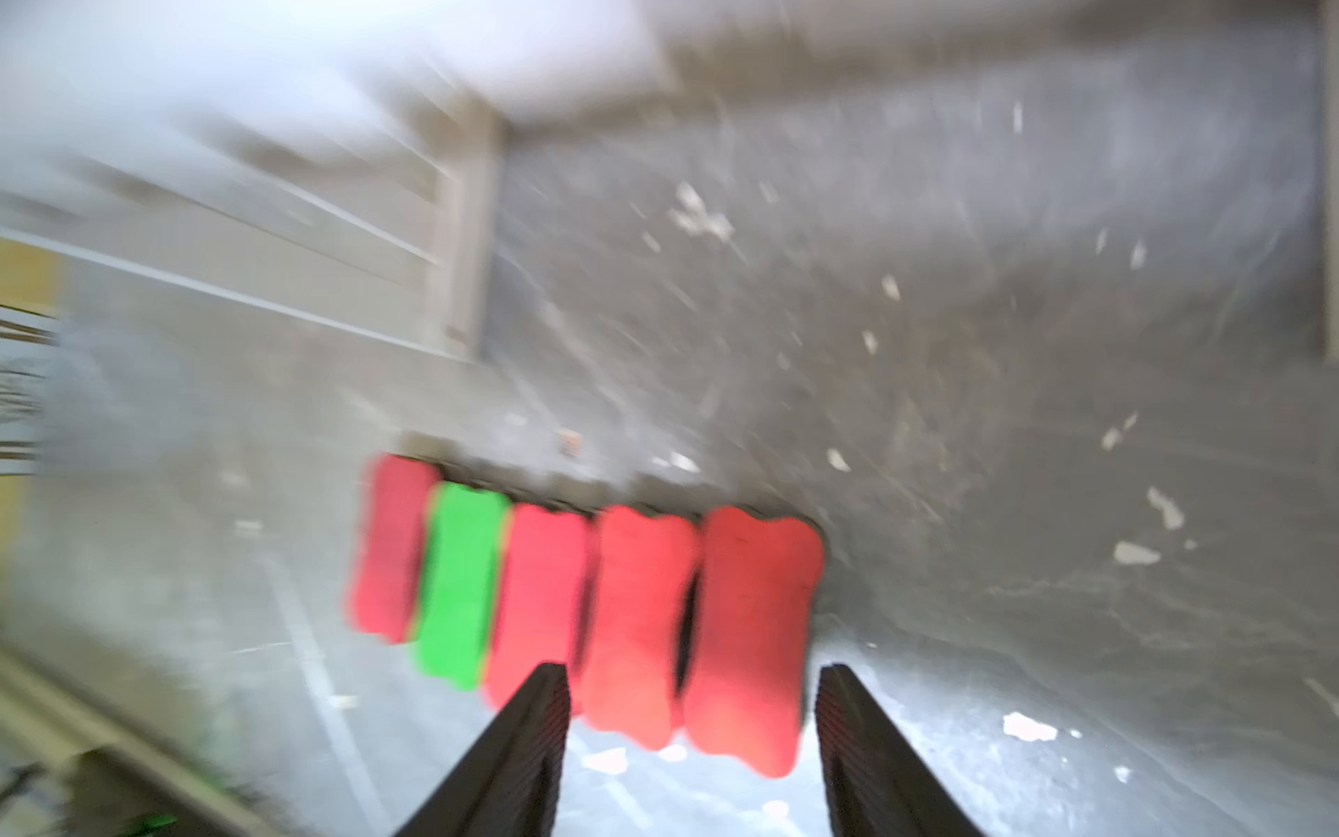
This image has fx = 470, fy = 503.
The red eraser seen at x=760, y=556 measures 0.034 meters across.
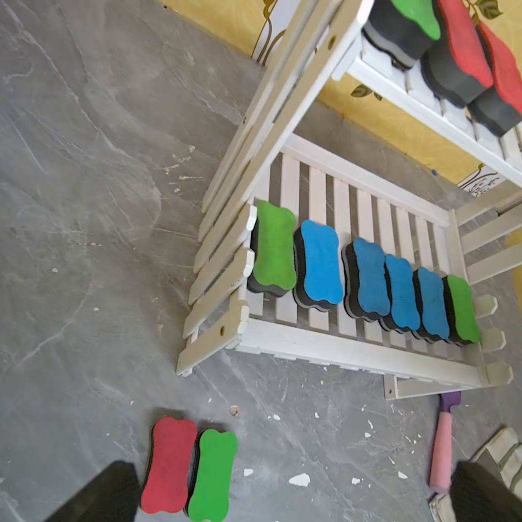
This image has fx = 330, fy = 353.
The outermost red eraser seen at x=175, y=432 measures 0.035 meters across.
